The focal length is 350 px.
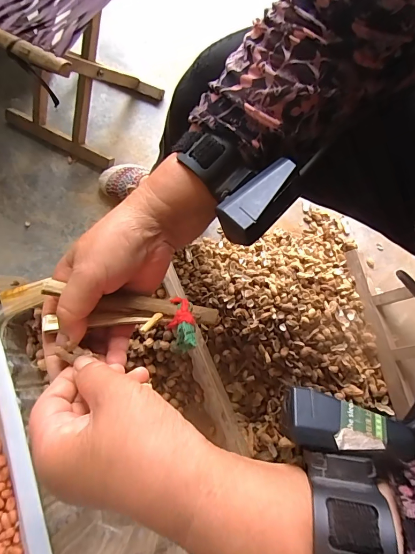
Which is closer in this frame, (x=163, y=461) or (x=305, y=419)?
(x=163, y=461)

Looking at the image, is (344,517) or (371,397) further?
(371,397)

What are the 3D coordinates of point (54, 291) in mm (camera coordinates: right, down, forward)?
(-109, 9, 249)

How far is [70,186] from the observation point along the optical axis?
81.9 centimetres

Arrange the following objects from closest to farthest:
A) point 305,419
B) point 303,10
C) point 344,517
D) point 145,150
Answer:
1. point 344,517
2. point 305,419
3. point 303,10
4. point 145,150

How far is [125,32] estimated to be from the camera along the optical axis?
86.1cm

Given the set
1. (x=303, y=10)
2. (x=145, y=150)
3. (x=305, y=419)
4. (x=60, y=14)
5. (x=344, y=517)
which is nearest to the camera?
(x=344, y=517)

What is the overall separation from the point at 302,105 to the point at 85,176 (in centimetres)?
69.4

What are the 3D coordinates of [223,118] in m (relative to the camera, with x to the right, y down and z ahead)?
(0.011, -0.118, 0.248)

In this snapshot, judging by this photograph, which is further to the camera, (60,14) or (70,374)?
(60,14)

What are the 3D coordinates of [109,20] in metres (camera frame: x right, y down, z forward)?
(-0.254, -0.665, 0.842)

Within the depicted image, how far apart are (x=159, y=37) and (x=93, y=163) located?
322 mm

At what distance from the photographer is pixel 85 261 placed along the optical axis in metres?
0.238

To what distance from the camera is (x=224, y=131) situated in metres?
0.244

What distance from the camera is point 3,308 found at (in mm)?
428

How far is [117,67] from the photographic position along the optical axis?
98.6 centimetres

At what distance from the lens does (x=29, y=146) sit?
84.8cm

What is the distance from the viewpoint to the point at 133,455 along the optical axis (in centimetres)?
18.0

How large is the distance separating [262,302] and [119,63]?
836 mm

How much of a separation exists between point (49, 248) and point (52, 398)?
1.975 ft

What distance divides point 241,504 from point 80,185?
79.3 cm

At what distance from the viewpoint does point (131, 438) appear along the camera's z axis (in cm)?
18.2

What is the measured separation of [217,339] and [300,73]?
472mm
